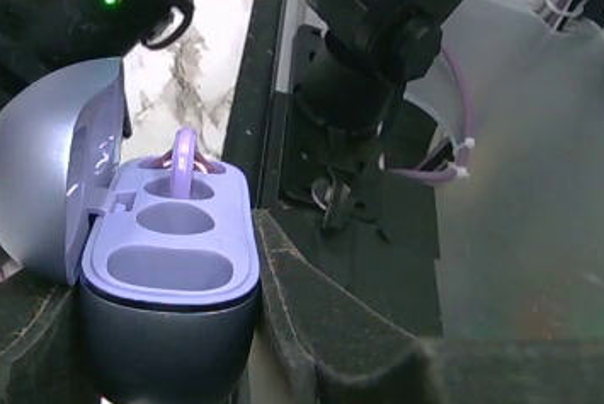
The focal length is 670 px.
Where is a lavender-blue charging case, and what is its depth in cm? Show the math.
Pixel: (165, 266)
Edges: (36, 84), (238, 381)
Span in the image = √((238 - 36)² + (381 - 84)²) = 359 px
Physical span ≈ 5.5 cm
Depth = focal length · physical span / span in the image = 670 · 5.5 / 359 = 10.3 cm
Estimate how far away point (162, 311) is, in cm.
9.1
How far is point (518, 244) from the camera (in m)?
0.470
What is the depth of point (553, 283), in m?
0.453
